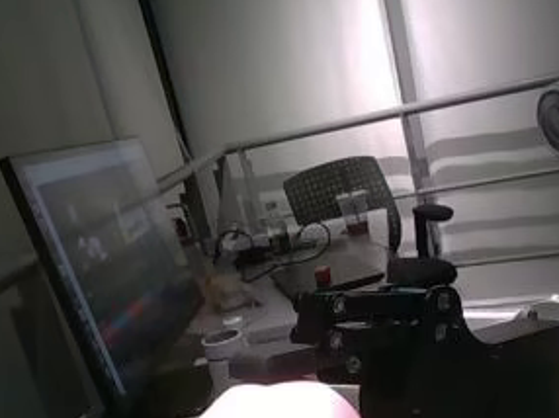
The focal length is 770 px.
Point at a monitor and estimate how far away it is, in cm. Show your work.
Location: (88, 200)
Edge pixels: (68, 150), (159, 361)
Apparent span = √((159 − 68)² + (361 − 150)²) = 230 px
True span ≈ 34.6 cm
Distance from the camera = focal length × true span / apparent span = 770 × 34.6 / 230 = 115.8 cm
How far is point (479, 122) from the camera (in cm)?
311.5
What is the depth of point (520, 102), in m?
3.055
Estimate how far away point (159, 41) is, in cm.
323.5
